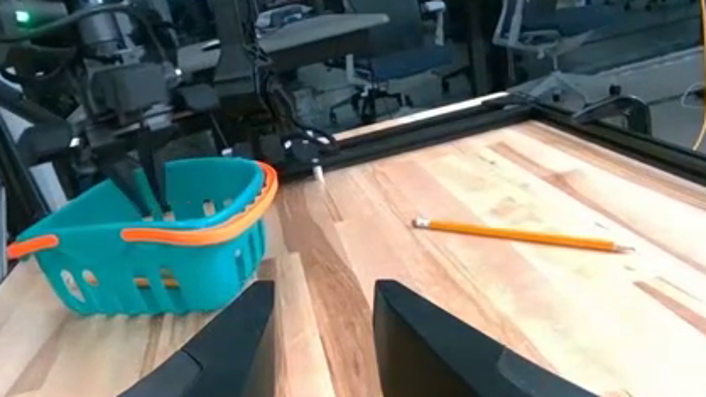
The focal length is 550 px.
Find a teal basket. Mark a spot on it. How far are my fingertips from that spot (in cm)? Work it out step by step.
Where the fingertips would meet: pixel (328, 302), depth ≈ 10.9 cm
Teal basket: pixel (130, 266), depth ≈ 48.1 cm
Ahead = object depth − fingertip depth = 48.1 − 10.9 = 37.2 cm
Right of the fingertips ≈ -13.8 cm
Down from the fingertips ≈ 3.1 cm
Distance = √(ahead² + right² + down²) = √(37.2² + (-13.8)² + 3.1²) = 39.8 cm
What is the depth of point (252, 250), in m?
0.511
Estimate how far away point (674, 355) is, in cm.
32.6
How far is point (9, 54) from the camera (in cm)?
43.4
